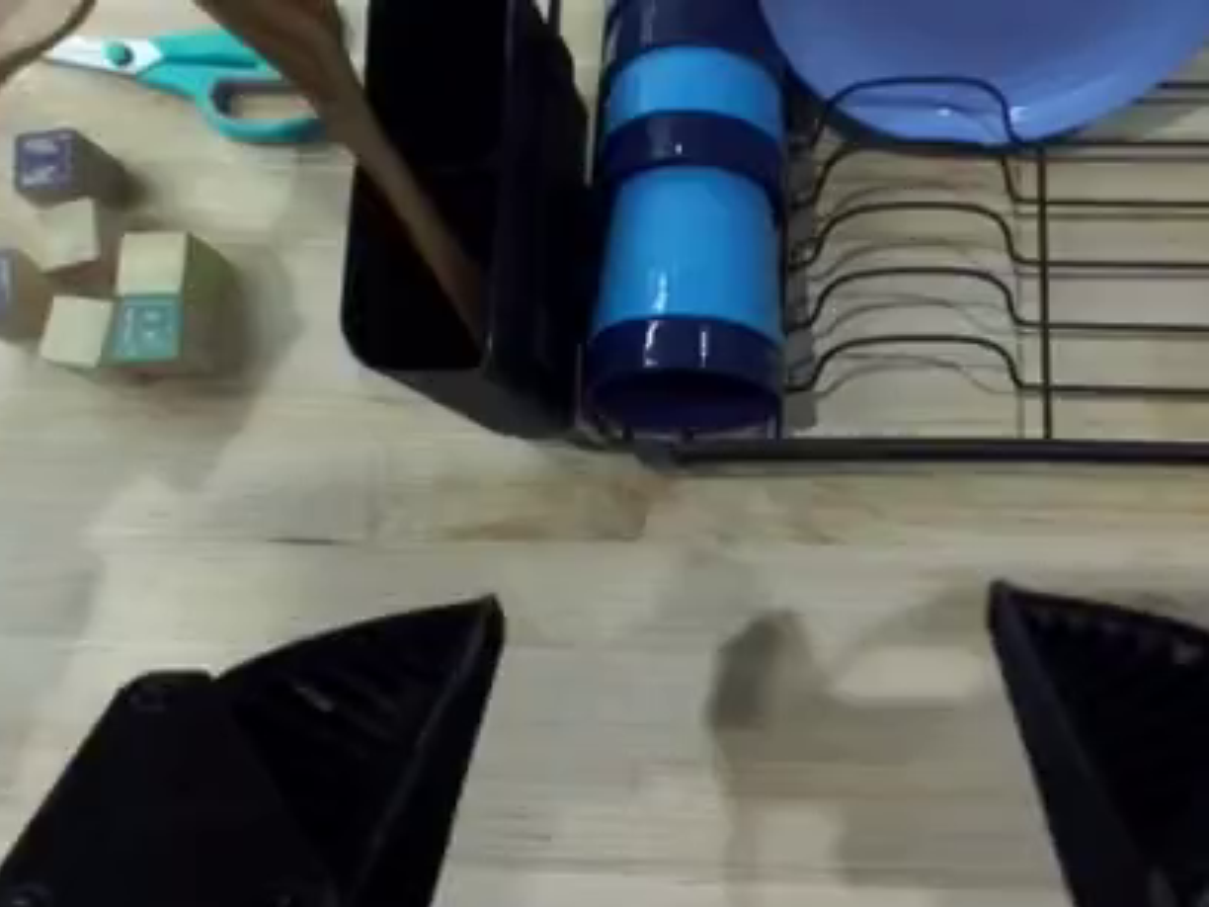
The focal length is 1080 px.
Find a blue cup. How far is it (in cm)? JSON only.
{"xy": [688, 315], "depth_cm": 37.7}
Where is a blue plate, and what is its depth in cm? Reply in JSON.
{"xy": [1077, 57], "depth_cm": 43.3}
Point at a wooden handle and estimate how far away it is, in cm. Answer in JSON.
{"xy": [291, 54], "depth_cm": 32.5}
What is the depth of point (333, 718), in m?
0.163
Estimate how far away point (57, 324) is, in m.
0.477
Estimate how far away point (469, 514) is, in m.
0.472
